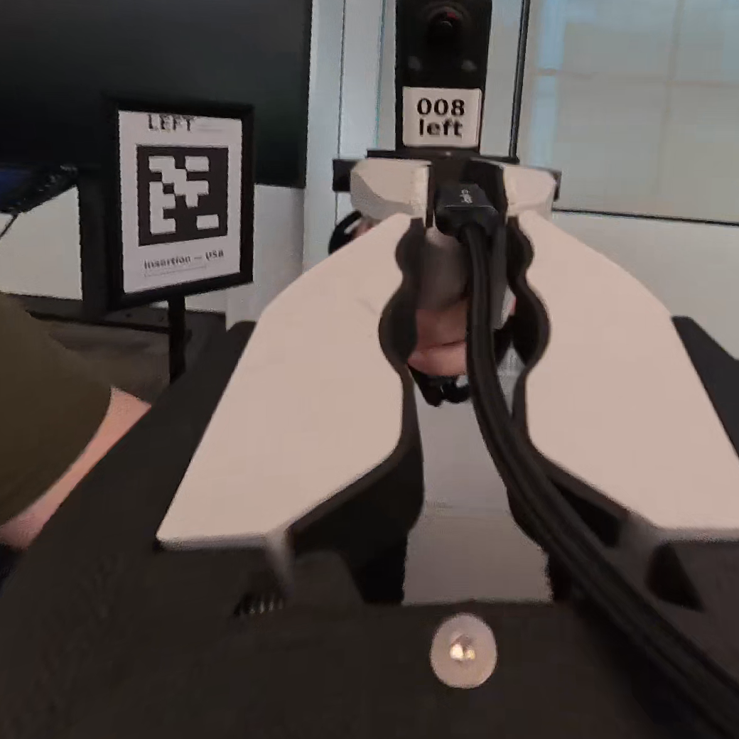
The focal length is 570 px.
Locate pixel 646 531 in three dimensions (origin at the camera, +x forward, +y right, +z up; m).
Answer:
(0.064, 0.031, -0.018)

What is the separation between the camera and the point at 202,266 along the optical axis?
0.990m

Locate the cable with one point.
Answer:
[499, 419]

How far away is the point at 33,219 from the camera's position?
3068 mm

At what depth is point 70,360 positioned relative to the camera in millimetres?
426

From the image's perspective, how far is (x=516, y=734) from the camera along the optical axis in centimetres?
5.1

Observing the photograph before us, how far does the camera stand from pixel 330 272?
0.352ft

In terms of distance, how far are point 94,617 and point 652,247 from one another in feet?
10.067

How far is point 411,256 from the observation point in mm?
119

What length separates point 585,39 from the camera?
244.4cm

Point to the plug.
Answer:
[462, 197]

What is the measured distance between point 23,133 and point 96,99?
226mm

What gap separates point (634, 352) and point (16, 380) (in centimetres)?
39.2

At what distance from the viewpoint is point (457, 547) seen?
1.582 ft

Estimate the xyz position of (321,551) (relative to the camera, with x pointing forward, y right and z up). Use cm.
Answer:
(7.4, -0.4, -2.0)
